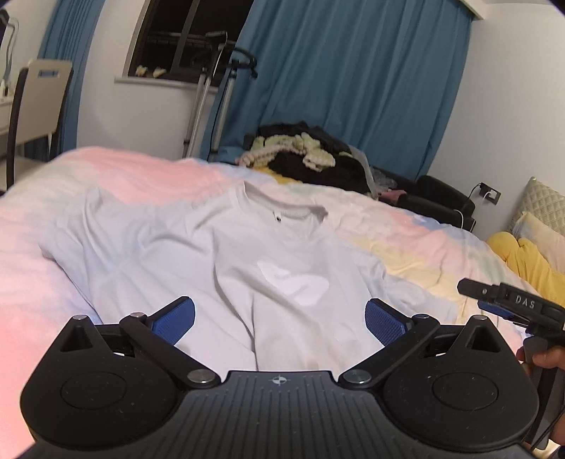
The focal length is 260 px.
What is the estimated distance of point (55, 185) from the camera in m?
0.34

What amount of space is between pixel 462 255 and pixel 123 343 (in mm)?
822

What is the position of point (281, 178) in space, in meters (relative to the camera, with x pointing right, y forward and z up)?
(0.011, 1.292, 0.286)

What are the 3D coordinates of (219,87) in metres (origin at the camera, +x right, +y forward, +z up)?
(-0.316, 1.223, 0.792)

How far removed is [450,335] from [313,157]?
1332mm

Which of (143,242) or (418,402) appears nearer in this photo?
(418,402)

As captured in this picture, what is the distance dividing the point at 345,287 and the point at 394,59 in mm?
1784

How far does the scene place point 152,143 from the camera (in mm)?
1492

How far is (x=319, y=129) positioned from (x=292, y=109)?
0.21 metres

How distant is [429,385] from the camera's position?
0.166 feet

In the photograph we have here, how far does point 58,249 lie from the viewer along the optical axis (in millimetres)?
238

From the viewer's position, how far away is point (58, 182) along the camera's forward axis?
1.133ft

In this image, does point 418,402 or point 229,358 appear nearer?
point 418,402

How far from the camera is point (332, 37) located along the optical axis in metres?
1.31

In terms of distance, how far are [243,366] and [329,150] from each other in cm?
135.8

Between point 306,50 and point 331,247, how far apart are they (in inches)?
58.33

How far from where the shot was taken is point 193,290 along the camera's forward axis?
0.26m

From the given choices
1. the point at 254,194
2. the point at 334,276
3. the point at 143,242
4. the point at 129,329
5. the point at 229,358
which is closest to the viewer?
the point at 129,329

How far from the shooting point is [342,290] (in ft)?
1.17

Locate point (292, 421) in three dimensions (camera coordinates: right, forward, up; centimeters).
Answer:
(0.3, 4.6, -3.9)

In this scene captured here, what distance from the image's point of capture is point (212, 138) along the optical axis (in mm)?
1269

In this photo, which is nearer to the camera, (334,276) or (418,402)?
(418,402)

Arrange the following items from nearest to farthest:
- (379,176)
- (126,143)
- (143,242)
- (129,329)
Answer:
(129,329), (143,242), (126,143), (379,176)
